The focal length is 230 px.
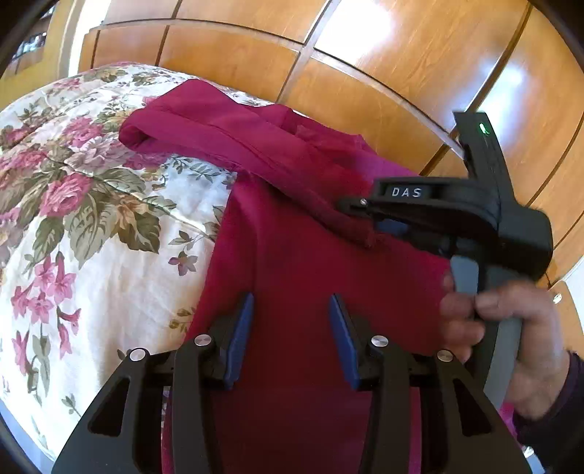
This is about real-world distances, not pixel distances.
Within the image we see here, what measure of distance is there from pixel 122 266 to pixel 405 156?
56.4cm

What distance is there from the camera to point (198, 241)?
0.126 metres

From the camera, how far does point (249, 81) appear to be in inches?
16.19

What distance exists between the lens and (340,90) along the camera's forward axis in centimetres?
39.7

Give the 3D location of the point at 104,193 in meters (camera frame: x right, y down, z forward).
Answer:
(-0.130, -0.037, 0.113)

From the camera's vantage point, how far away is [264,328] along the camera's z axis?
106 mm

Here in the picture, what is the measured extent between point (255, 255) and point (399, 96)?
1.587 feet

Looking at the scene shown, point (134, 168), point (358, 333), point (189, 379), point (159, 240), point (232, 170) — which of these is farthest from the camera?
point (232, 170)

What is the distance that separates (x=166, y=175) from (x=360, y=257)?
0.521 ft

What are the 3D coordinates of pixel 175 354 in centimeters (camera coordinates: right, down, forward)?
(-4.3, 4.0, 6.8)

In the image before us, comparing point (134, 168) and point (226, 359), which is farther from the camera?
point (134, 168)

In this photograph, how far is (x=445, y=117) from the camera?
36.7 centimetres

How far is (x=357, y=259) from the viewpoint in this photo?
0.506 ft

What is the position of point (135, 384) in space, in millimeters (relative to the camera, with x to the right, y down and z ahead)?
(-49, 43, 48)

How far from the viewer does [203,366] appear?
0.064m

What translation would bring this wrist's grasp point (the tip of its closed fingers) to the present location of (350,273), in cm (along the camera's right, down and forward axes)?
(3.9, -1.6, 1.5)

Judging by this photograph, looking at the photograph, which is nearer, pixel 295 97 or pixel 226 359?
pixel 226 359

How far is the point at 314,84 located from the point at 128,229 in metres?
0.473

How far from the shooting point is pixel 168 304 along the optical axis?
9.5cm

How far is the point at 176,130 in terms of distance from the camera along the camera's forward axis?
0.418ft

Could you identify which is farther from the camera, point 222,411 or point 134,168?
point 134,168

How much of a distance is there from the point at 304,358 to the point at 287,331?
16 millimetres

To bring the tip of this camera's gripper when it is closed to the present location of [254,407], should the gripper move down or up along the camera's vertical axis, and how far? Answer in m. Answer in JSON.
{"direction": "down", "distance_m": 0.033}

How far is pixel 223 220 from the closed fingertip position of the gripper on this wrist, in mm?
66

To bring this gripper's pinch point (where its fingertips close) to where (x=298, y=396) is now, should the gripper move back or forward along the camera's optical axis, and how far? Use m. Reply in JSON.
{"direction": "back", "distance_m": 0.043}

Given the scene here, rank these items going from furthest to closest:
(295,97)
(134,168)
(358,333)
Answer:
(295,97)
(134,168)
(358,333)

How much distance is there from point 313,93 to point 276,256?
444 mm
